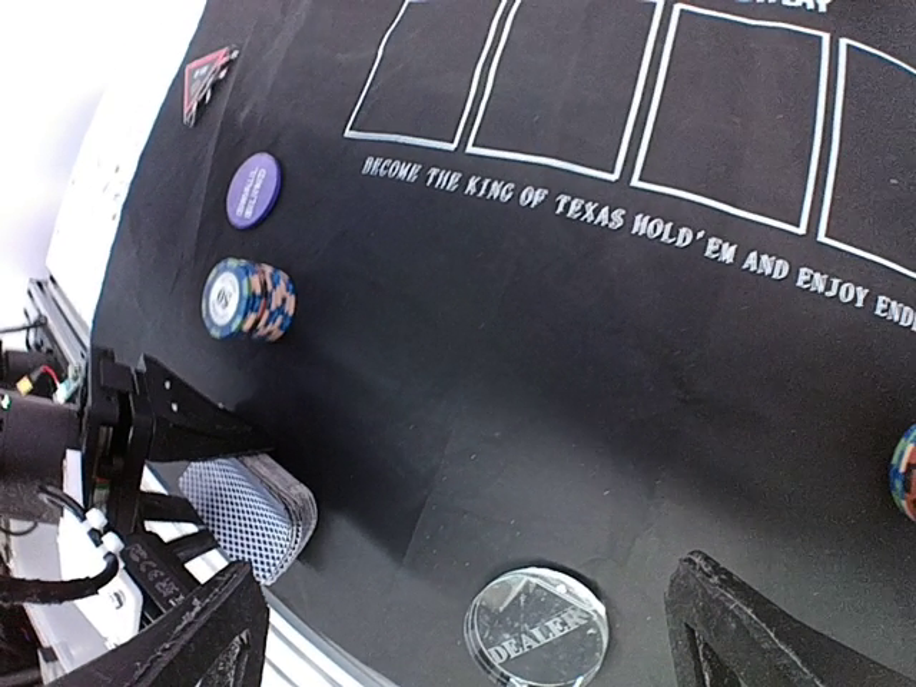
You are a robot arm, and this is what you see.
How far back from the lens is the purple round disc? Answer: Around 26.8cm.
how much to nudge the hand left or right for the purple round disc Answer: 12.6cm to the left.
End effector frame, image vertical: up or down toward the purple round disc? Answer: Up.
